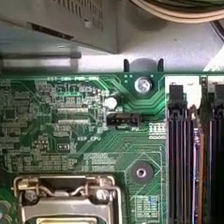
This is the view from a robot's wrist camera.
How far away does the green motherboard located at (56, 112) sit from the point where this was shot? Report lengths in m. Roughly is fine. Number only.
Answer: 0.19
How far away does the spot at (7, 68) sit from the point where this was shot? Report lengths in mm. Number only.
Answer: 193
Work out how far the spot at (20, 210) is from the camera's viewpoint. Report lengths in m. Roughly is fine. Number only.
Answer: 0.19
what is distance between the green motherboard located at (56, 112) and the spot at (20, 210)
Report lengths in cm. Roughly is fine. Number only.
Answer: 5
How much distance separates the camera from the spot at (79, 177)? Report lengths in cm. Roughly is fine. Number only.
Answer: 19
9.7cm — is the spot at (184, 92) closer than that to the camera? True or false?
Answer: false
